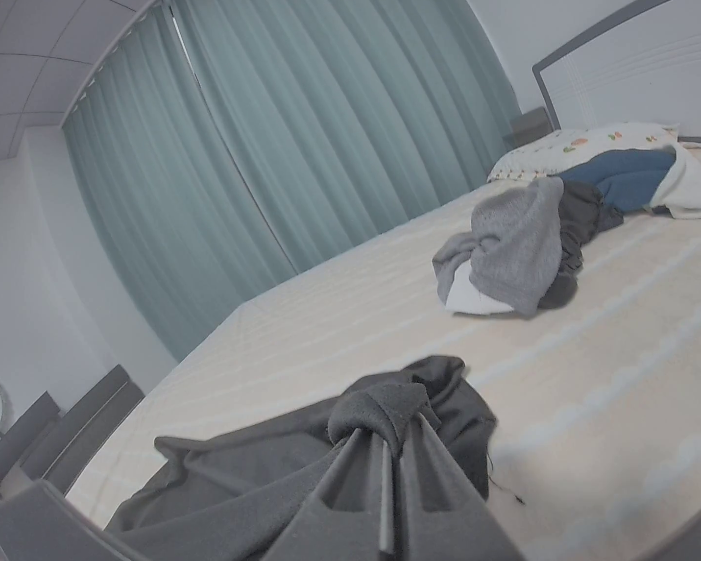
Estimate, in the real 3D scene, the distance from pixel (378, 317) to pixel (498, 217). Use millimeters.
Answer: ~251 millimeters
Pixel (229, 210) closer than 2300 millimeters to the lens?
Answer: yep
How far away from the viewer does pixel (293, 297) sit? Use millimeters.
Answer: The camera is 912 millimeters from pixel (293, 297).
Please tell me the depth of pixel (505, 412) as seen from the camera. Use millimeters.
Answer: Depth: 165 millimeters.
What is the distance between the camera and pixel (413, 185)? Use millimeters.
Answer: The depth is 1379 millimeters.
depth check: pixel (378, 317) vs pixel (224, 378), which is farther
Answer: Pixel (224, 378), it's more distant.
